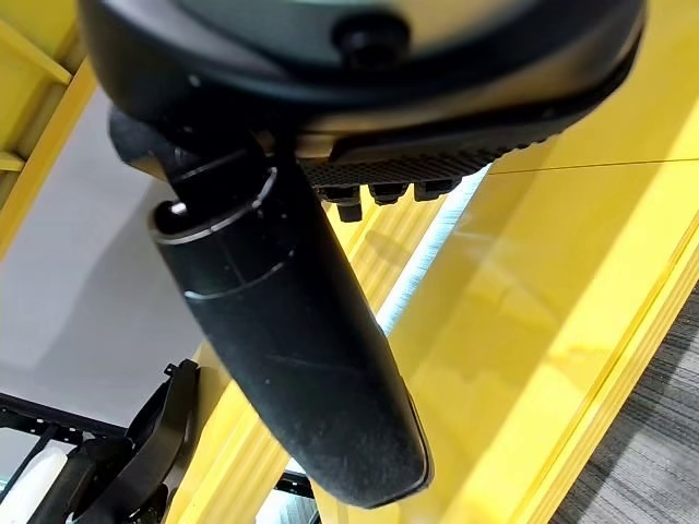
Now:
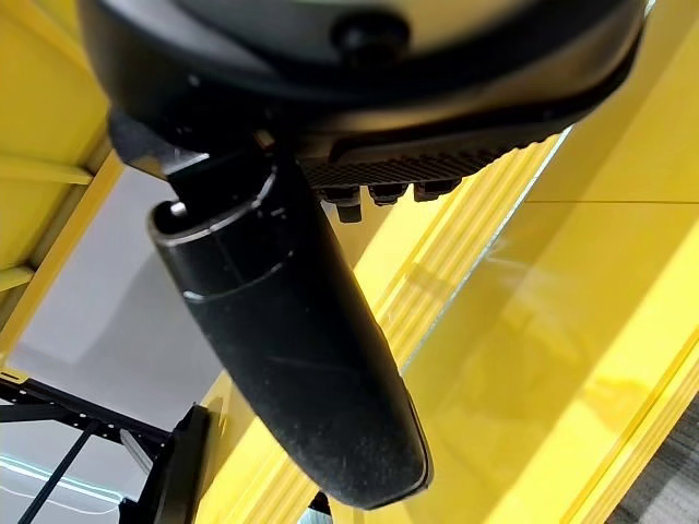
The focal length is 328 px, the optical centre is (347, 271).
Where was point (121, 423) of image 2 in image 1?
[84, 425]
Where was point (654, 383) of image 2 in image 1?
[616, 343]
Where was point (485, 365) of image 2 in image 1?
[456, 336]
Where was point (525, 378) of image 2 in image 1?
[495, 345]
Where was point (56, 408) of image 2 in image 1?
[9, 415]
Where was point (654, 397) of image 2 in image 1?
[616, 356]
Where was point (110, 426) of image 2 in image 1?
[72, 429]
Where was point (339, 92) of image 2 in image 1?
on the gripper
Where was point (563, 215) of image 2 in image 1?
[525, 184]
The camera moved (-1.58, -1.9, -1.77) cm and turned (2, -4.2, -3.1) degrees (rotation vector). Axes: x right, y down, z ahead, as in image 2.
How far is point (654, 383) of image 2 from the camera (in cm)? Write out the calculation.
In image 1: (616, 343)
Lens distortion: small
With the camera's turn undone = (616, 343) rotated by (-2, 4.2, 3.1) degrees = (657, 377)
Parallax in y = 377 - 383 = -6 px, too small to triangulate
Depth by eye ~ 39.4 cm
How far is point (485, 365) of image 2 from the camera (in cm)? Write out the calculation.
In image 1: (456, 336)
Lens distortion: small
With the camera's turn undone = (456, 336) rotated by (-2, 4.2, 3.1) degrees = (480, 357)
Parallax in y = 357 - 365 = -8 px, too small to triangulate
Depth by eye ~ 58.0 cm
